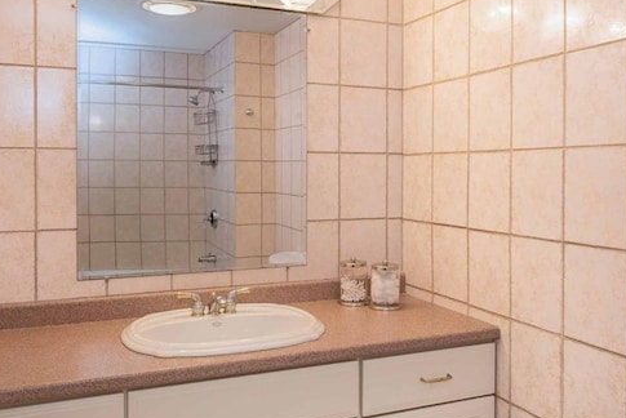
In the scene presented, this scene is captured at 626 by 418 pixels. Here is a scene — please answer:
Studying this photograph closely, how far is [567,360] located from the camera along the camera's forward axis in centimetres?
142

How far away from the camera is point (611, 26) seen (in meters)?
1.27

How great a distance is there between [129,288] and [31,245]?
0.95ft

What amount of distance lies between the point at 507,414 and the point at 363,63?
119 centimetres

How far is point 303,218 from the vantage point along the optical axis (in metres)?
2.01

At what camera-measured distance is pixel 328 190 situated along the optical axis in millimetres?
2039

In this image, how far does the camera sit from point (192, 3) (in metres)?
1.87

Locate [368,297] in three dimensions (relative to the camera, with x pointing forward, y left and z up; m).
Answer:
(1.98, -0.18, -0.29)

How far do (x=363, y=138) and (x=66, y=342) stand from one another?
1.10 m

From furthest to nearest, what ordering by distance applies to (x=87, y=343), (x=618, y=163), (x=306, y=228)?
1. (x=306, y=228)
2. (x=87, y=343)
3. (x=618, y=163)

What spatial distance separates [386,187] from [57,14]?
44.7 inches

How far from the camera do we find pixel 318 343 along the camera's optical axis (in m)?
1.52

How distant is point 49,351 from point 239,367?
1.54 ft

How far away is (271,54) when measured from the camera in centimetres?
196

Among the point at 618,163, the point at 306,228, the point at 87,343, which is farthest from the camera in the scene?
the point at 306,228

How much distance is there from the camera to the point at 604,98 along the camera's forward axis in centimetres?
129

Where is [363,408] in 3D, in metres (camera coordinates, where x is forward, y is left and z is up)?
(1.53, -0.13, -0.50)

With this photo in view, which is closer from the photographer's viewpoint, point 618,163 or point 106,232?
point 618,163

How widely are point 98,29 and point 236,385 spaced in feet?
3.55

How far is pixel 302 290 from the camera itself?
1.99 m

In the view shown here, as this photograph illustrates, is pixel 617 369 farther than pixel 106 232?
No

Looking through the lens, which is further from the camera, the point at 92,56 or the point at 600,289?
the point at 92,56

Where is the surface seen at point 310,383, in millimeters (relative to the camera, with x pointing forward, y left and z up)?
(1470, 5, -420)
